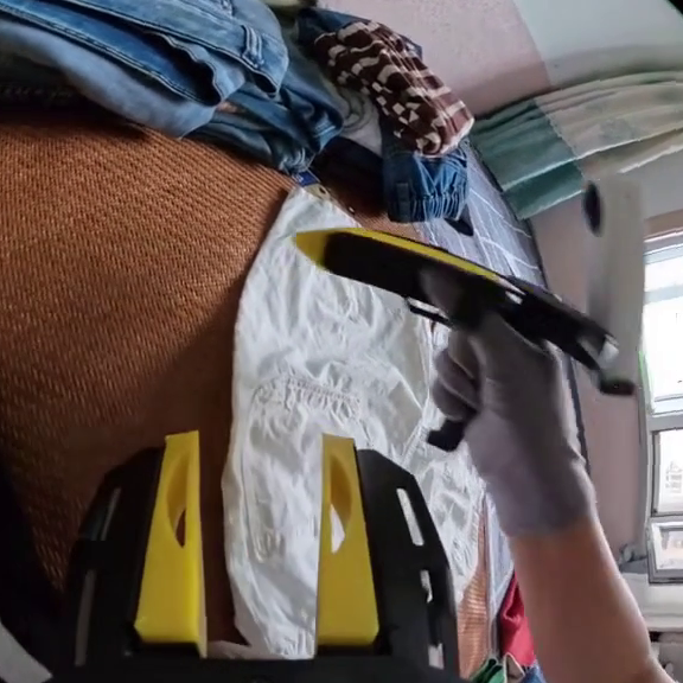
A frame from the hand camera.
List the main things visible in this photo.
white garment, denim clothes, woven mat, black-and-yellow grippers, gloved hand, window
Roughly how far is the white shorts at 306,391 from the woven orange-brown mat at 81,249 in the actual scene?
Around 35.0 cm.
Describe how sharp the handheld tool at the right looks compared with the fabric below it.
blurrier, from motion
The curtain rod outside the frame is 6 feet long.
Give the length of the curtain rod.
6 feet
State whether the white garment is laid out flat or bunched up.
laid out flat
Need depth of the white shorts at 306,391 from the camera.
Approximately 48.3 cm.
